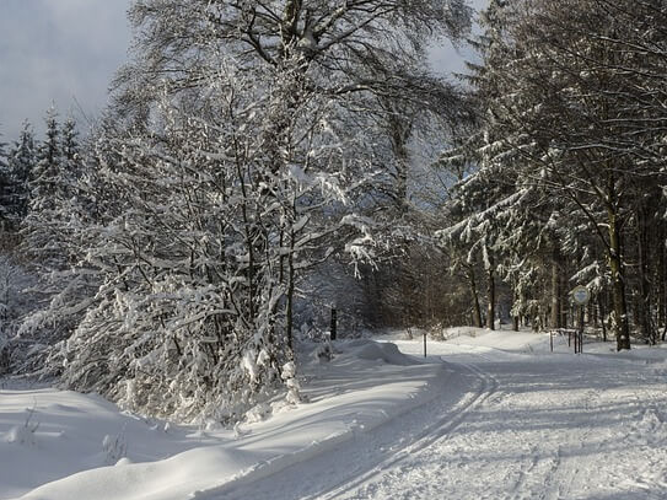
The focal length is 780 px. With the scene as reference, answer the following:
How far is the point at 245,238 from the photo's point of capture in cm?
1232

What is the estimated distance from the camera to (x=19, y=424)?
7541 mm

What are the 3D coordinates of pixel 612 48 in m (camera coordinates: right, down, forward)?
(6.22, -4.51, 17.20)

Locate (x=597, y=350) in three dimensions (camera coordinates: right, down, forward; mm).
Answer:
(8132, 3045, 24353)

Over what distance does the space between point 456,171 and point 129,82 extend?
2140cm

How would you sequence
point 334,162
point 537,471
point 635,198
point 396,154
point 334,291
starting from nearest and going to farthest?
point 537,471 → point 334,162 → point 396,154 → point 334,291 → point 635,198

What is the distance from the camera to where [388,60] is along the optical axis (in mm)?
15670

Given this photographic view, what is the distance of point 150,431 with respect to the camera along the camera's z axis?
8679 millimetres

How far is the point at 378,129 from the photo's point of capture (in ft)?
51.7

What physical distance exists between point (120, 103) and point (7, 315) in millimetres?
5253

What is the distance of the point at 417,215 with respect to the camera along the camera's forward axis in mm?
14309

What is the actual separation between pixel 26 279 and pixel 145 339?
668cm

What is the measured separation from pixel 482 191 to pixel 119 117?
72.4 feet

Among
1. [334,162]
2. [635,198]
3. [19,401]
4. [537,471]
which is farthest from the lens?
[635,198]

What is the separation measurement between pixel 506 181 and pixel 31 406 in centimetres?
2273

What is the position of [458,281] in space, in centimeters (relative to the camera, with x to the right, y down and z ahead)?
(823, 199, 5159)

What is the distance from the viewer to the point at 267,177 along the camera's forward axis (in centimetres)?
1201

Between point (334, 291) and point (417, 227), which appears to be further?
point (334, 291)

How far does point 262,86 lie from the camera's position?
12662mm

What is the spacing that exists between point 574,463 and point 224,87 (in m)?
7.79

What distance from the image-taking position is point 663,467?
692 centimetres

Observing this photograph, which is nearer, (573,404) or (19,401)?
(19,401)

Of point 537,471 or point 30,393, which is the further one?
point 30,393
